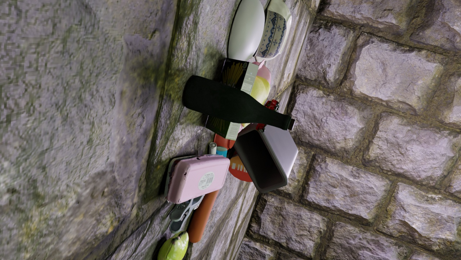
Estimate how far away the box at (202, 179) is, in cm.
63.4
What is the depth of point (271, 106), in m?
0.80
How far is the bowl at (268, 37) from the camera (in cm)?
79.5
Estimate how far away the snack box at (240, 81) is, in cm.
64.8
